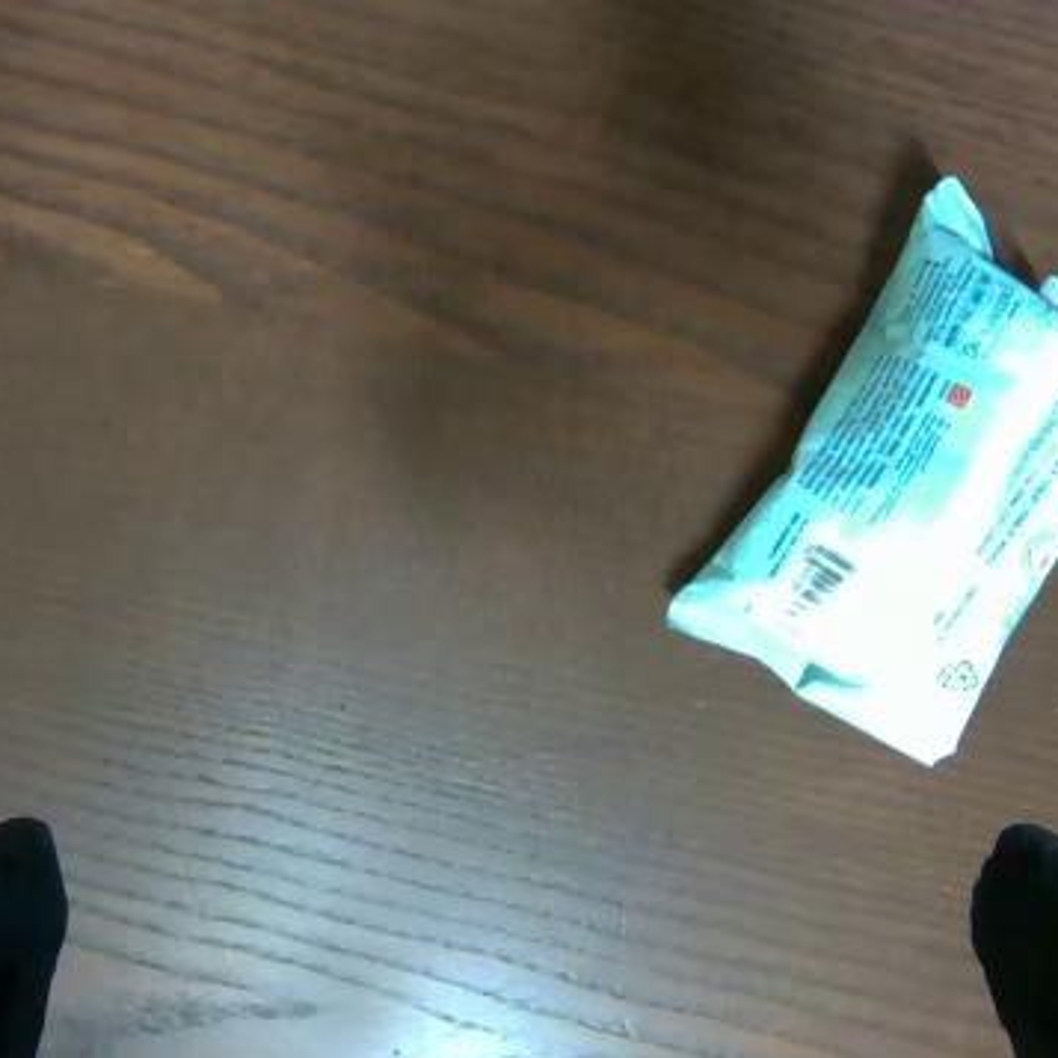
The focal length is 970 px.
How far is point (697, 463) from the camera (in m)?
0.265
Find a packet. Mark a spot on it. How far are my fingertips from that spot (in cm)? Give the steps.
Where the fingertips would meet: pixel (504, 877), depth ≈ 9.5 cm
Packet: pixel (872, 579), depth ≈ 23.9 cm
Ahead = object depth − fingertip depth = 23.9 − 9.5 = 14.4 cm
Right of the fingertips ≈ 9.0 cm
Down from the fingertips ≈ -2.3 cm
Distance = √(ahead² + right² + down²) = √(14.4² + 9.0² + (-2.3)²) = 17.1 cm
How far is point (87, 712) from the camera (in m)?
0.258
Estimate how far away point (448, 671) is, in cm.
26.2
